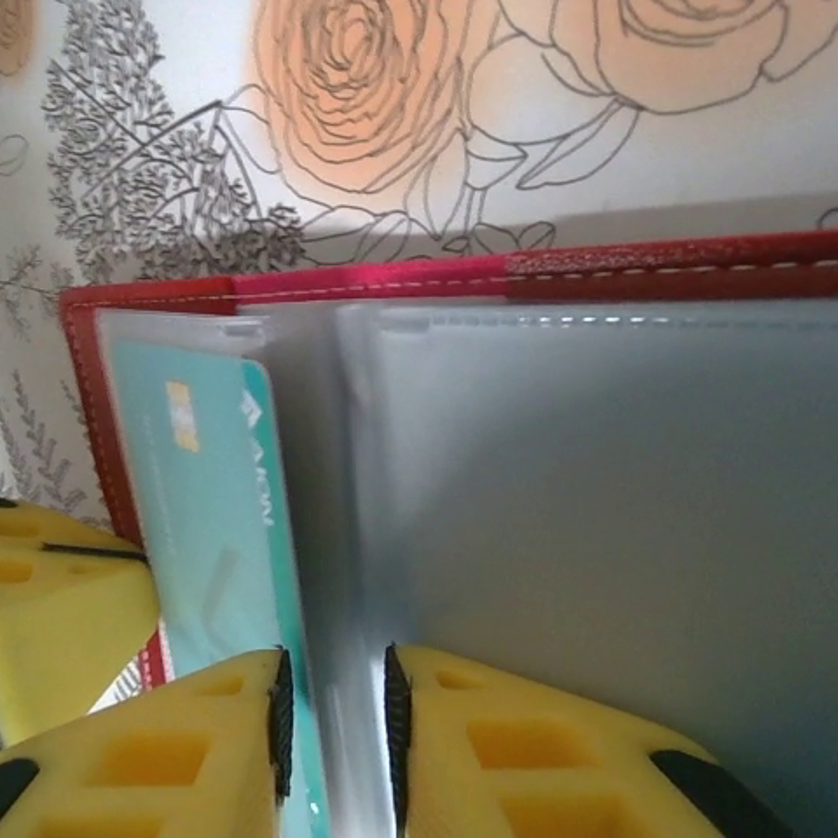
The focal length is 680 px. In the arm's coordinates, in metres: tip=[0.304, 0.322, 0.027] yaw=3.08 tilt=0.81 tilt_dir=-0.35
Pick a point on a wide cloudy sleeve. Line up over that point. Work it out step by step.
Wide cloudy sleeve: at (606, 576)
Where the gripper would land: (372, 658)
Offset right in the image: about 0.032 m
Offset up in the image: about 0.023 m
Image right, in the arm's axes = (cos(yaw), sin(yaw)) = (cos(3.08), sin(3.08)) = (-0.998, 0.062)
Image up, in the arm's axes = (-sin(yaw), cos(yaw)) = (-0.062, -0.998)
Move = offset right * image right + offset up * image up = 0.032 * (-0.998, 0.062) + 0.023 * (-0.062, -0.998) = (-0.033, -0.021) m
Goal = tip + move = (0.304, 0.322) + (-0.033, -0.021) = (0.271, 0.301) m
Distance to move = sqrt((-0.033)^2 + (-0.021)^2) = 0.039 m
Lined up before the move (within 0.02 m)? 0.039 >= 0.02, so no
